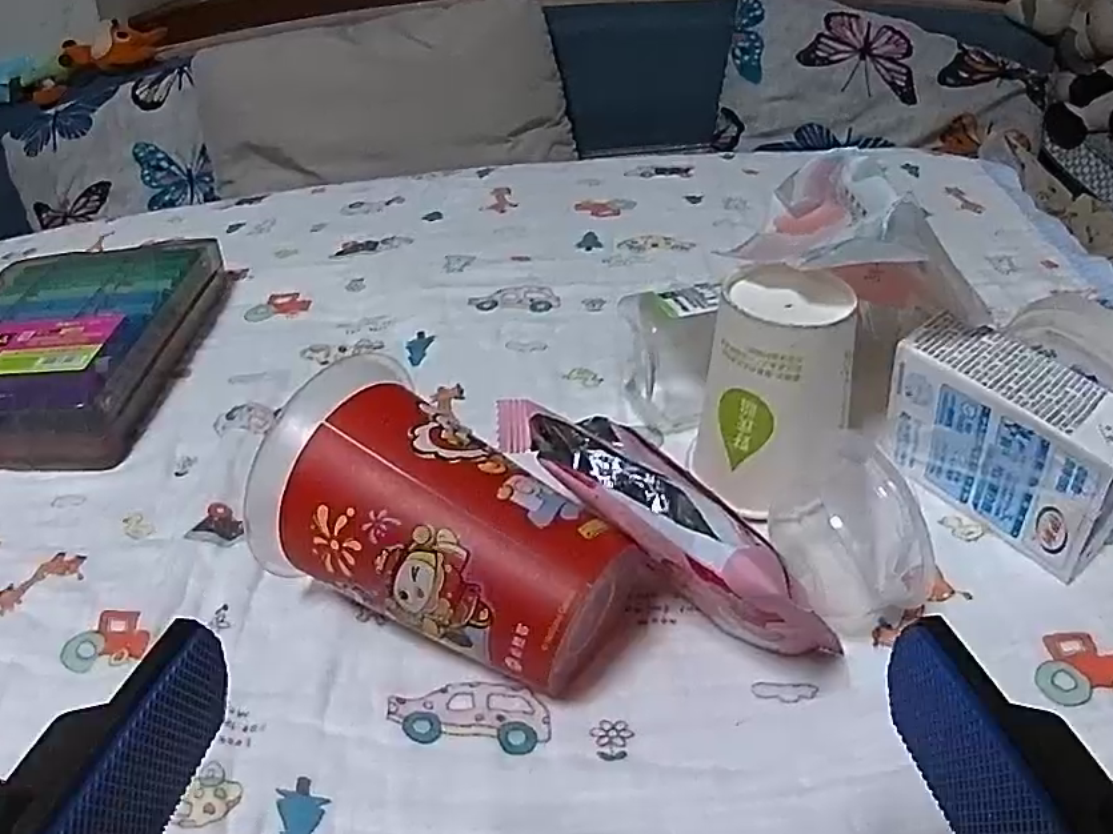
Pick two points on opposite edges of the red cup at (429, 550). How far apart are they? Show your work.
Actual size ~ 6.7 cm
Edge pixels: (382, 616), (502, 451)
Size in the image = sqrt((502 - 382)**2 + (616 - 451)**2) = 204 px
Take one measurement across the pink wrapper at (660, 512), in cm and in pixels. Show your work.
Actual size ~ 13.4 cm
Edge pixels: (534, 406), (830, 655)
Size in the image = sqrt((830 - 534)**2 + (655 - 406)**2) = 387 px
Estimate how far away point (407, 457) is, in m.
0.258
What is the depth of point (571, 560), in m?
0.239
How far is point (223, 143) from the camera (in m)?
1.226
